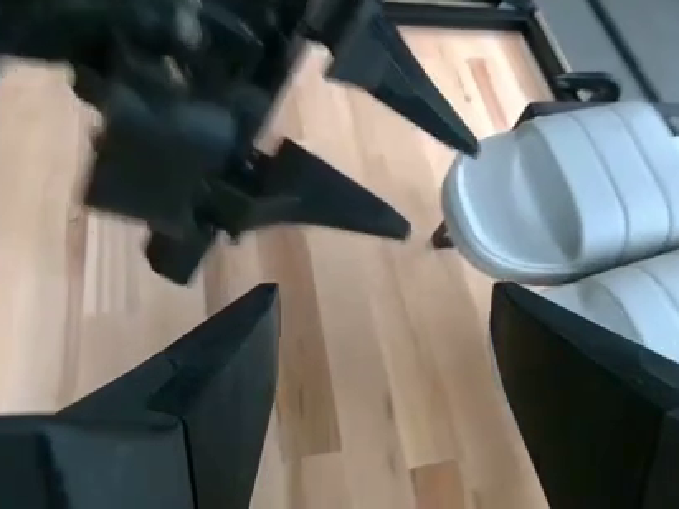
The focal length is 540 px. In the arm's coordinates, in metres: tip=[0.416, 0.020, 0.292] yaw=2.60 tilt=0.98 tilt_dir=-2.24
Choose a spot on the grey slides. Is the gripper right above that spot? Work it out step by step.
Grey slides: at (630, 202)
Going straight down, the gripper lands at: (279, 494)
Offset right in the image ≈ 0.156 m
Offset up in the image ≈ 0.114 m
Image right, in the arm's axes = (cos(yaw), sin(yaw)) = (cos(2.60), sin(2.60)) = (-0.857, 0.516)
Image up, in the arm's axes = (-sin(yaw), cos(yaw)) = (-0.516, -0.857)
Move = offset right × image right + offset up × image up = 0.156 × (-0.857, 0.516) + 0.114 × (-0.516, -0.857) = (-0.193, -0.017) m
New position = tip + move = (0.416, 0.020) + (-0.193, -0.017) = (0.223, 0.003) m
Length of the move = √((-0.193)² + (-0.017)²) = 0.194 m
Lined up (within 0.02 m)? 0.194 ≥ 0.02, so no
